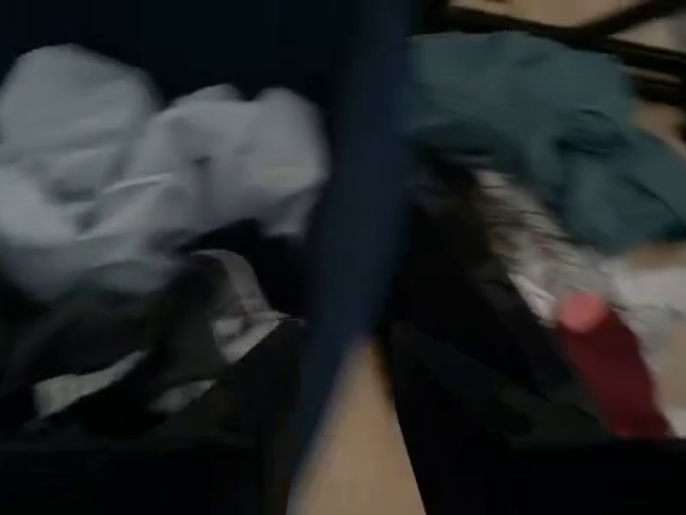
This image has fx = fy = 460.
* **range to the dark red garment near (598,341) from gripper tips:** 39.1 centimeters.
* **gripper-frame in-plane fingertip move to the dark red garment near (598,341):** Right 24.8 centimeters, then down 14.9 centimeters.
